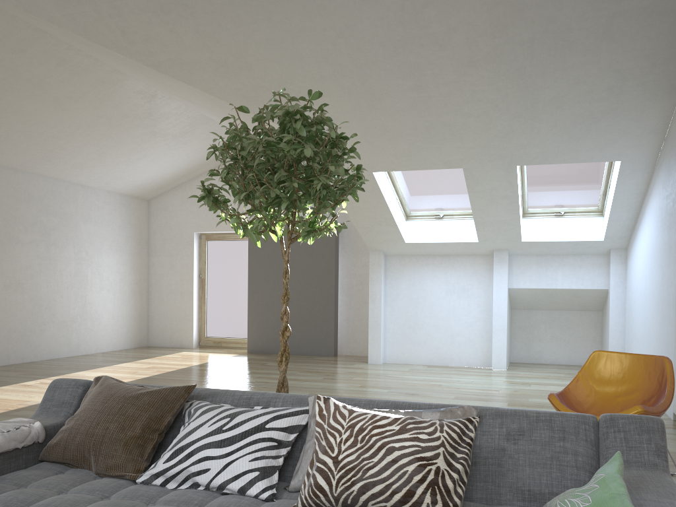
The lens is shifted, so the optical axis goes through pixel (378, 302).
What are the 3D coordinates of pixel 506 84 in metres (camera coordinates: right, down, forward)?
(1.13, -1.94, 5.21)

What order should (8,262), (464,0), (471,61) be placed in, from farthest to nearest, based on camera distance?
1. (8,262)
2. (471,61)
3. (464,0)

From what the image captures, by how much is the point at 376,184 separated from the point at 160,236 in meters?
5.70

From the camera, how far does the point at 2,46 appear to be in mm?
5924

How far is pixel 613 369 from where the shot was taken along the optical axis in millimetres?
3904

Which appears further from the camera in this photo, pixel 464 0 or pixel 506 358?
pixel 506 358

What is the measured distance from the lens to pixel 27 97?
6.84m

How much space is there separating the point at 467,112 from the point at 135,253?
24.4 ft

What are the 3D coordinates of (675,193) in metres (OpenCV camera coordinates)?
(2.63, -0.97, 5.19)

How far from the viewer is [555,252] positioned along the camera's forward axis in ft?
27.0

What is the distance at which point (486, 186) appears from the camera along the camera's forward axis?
6826mm

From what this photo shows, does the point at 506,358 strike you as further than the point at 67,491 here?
Yes

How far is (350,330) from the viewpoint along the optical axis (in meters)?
10.0

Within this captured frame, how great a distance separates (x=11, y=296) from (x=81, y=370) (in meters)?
1.67

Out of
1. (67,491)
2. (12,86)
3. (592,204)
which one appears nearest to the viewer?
(67,491)

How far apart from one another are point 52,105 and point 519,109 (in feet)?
18.4

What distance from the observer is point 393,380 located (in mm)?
7245

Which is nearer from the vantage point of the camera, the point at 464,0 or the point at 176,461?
the point at 176,461

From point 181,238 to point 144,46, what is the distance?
5.96 m

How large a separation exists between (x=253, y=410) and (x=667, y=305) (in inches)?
180

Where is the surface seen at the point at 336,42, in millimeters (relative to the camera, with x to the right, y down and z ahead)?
(-358, -2202, 4971)

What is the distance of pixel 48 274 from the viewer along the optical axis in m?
8.89

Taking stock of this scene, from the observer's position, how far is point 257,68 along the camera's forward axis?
5.39 m
